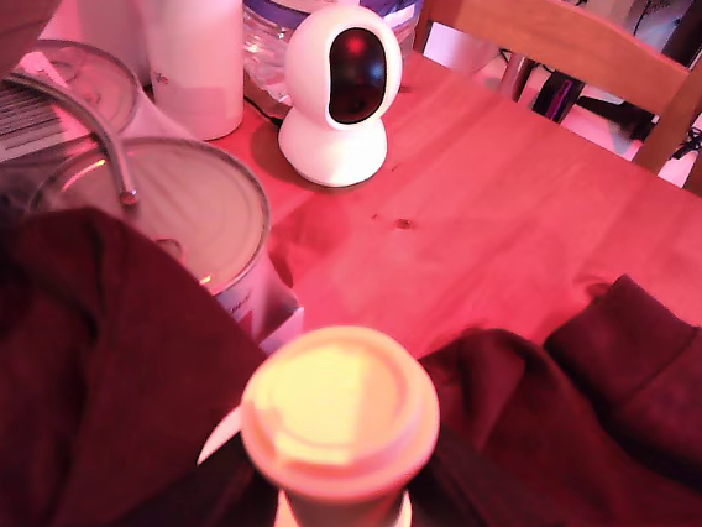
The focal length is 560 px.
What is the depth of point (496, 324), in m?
0.365
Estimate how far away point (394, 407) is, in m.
0.093
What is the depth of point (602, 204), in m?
0.444
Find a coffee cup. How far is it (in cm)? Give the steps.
Pixel: (342, 419)
Edges: (276, 484), (427, 376)
Apparent size = √((427 - 276)² + (484 - 376)²) = 186 px
Physical size ≈ 3.2 cm
Depth = focal length · physical size / apparent size = 560 · 3.2 / 186 = 9.6 cm
